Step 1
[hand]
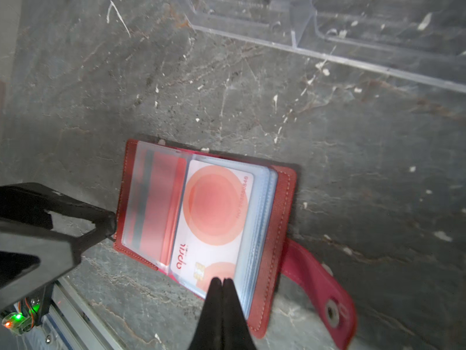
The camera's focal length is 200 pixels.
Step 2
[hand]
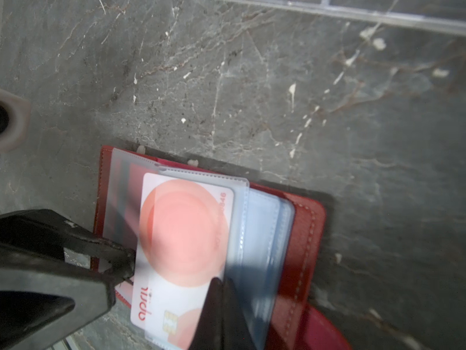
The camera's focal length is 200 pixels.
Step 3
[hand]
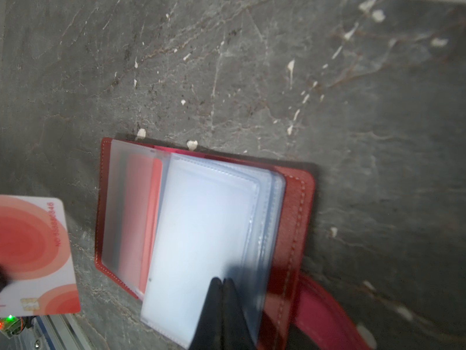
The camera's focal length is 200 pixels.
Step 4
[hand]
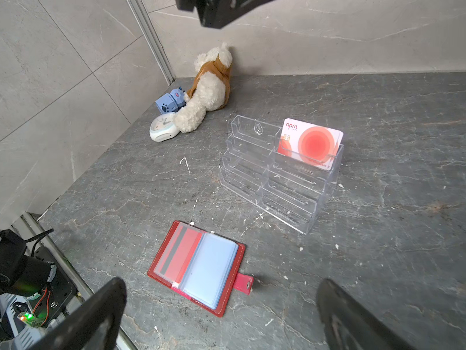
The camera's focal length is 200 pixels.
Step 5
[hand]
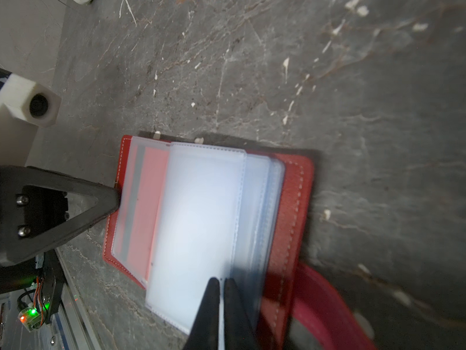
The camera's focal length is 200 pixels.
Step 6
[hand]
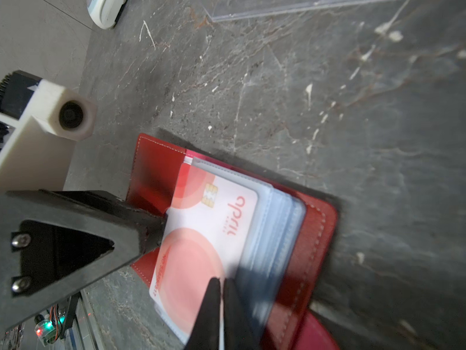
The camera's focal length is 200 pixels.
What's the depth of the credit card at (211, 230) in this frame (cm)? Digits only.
10.3
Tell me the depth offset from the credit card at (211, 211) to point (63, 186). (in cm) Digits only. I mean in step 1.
12.1
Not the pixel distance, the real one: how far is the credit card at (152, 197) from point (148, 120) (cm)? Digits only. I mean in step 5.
7.0
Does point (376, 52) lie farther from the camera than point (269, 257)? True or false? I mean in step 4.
true
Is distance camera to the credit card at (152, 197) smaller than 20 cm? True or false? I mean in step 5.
true
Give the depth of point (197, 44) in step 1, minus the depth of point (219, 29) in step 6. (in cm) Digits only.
2.7
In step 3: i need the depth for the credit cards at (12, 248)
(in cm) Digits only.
9.7
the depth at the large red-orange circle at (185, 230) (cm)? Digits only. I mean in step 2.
10.1
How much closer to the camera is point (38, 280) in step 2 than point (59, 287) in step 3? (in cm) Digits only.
3.3
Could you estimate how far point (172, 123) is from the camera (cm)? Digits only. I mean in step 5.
14.7
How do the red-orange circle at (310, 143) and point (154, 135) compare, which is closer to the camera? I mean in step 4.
red-orange circle at (310, 143)
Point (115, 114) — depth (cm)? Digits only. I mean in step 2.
15.8
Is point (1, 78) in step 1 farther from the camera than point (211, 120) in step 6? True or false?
true
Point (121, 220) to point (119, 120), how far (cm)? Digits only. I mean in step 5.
10.4
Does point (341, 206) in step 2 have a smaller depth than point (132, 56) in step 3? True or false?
true
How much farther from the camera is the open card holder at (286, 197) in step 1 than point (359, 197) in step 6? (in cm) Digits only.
4.7
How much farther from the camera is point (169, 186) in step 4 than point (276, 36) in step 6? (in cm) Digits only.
36.1
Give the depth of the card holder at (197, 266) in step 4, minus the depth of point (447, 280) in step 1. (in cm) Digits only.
23.2
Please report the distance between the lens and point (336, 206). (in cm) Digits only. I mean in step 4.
33.7
